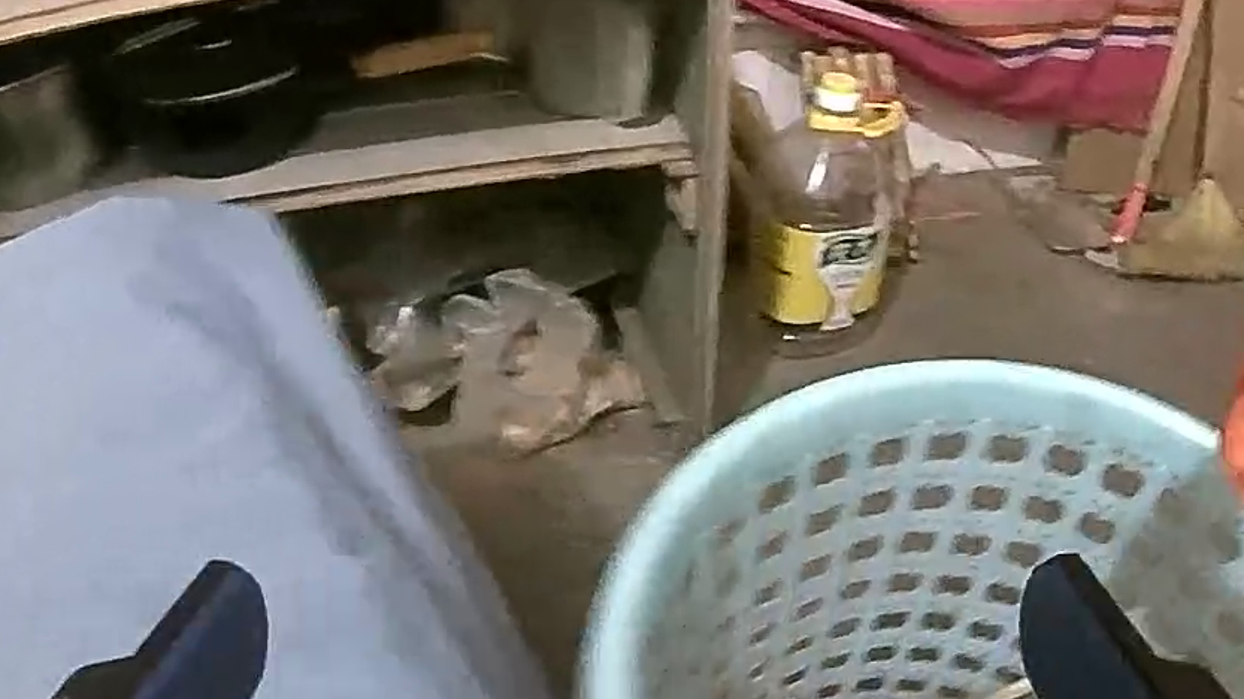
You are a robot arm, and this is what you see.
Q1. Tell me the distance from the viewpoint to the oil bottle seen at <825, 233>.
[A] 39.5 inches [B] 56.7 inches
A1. [A] 39.5 inches

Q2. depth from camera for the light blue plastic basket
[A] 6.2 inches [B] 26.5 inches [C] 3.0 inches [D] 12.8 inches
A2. [D] 12.8 inches

